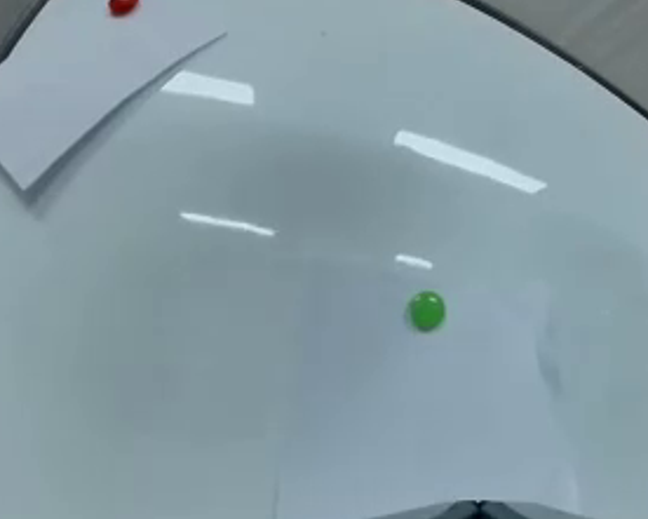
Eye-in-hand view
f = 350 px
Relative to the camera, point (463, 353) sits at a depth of 27.1 centimeters.
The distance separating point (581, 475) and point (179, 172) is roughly 45.1 centimeters.
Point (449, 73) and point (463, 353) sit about 28.7 centimeters from each other.
